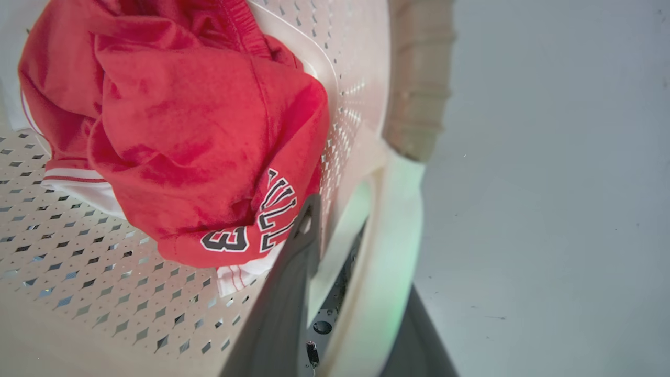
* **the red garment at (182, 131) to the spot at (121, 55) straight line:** 1.6 inches
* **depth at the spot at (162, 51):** 4.2 inches
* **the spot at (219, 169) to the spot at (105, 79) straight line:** 2.7 inches
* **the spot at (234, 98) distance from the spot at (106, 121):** 2.3 inches
